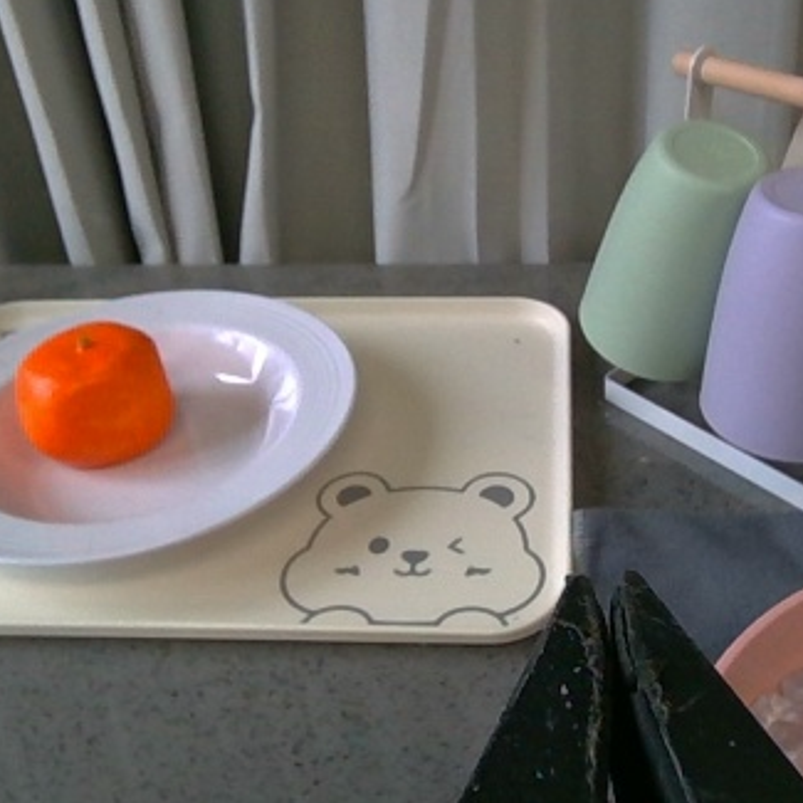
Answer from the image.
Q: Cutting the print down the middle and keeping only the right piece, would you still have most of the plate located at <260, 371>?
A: No
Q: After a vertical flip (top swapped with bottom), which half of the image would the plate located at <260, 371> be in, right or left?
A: Left
